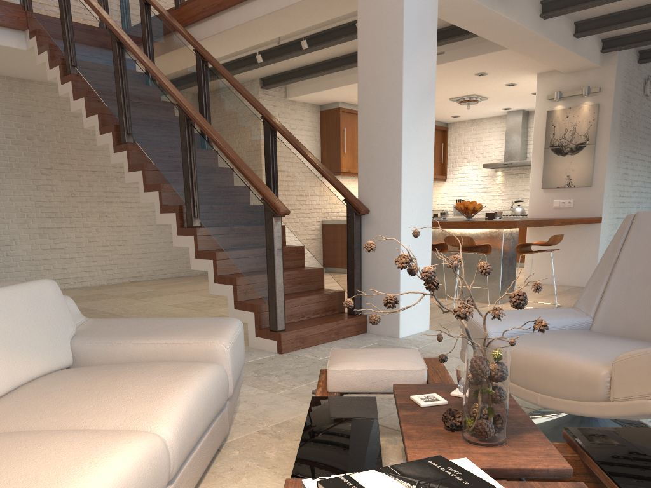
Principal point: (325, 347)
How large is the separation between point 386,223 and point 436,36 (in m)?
1.50

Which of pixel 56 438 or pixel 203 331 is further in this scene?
pixel 203 331

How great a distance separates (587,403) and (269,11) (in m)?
4.80

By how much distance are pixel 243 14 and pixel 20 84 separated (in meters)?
3.85

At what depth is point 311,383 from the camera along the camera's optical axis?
3.40 m

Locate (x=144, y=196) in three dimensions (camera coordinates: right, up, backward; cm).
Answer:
(-165, 137, -505)

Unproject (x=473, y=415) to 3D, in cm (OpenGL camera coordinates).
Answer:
(40, -18, -148)

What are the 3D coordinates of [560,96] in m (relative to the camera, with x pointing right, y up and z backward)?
(3.06, 3.27, -7.23)

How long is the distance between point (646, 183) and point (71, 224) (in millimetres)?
8652

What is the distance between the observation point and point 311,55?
23.8ft

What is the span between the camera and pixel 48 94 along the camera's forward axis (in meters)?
7.71

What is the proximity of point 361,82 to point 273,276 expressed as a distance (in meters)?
1.76

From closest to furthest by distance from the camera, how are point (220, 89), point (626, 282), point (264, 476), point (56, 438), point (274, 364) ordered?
1. point (56, 438)
2. point (264, 476)
3. point (626, 282)
4. point (274, 364)
5. point (220, 89)

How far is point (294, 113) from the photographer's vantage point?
897 cm

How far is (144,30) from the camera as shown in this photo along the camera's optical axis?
6.14m

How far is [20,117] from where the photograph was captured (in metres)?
7.51

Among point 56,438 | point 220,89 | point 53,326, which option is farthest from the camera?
point 220,89

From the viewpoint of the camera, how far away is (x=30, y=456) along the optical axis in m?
1.36

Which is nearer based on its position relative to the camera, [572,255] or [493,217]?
[493,217]

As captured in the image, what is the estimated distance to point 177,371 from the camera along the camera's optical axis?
82.3 inches

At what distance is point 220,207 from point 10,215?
15.7ft

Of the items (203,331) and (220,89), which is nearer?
(203,331)

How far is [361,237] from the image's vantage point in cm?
467
